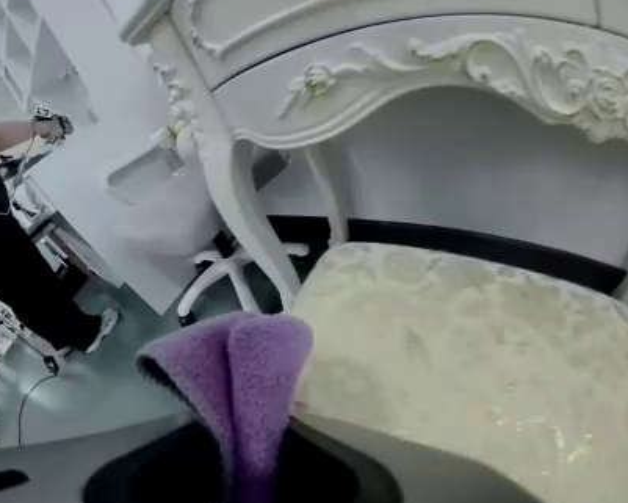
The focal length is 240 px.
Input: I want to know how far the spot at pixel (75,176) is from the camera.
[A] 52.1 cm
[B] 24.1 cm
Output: [A] 52.1 cm
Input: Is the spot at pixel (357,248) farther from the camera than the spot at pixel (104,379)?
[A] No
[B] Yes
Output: [A] No
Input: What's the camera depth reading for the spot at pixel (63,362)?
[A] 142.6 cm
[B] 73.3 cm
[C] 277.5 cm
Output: [B] 73.3 cm
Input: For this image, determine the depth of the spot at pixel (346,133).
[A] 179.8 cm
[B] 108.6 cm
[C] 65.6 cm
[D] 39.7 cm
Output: [C] 65.6 cm
